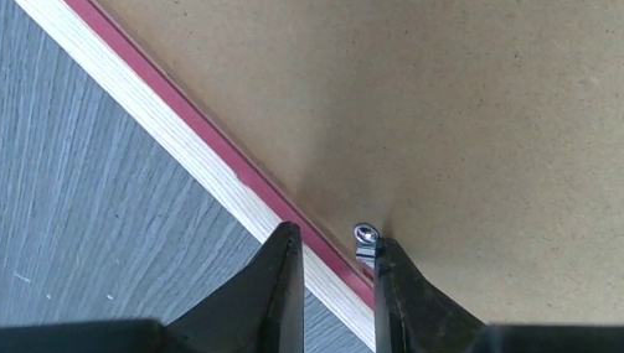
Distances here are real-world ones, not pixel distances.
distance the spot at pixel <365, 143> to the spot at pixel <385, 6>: 37 millimetres.
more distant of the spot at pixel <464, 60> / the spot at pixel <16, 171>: The spot at pixel <16, 171>.
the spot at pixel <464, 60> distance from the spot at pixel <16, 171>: 204 millimetres.
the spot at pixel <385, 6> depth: 114 millimetres.
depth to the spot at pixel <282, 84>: 140 millimetres.
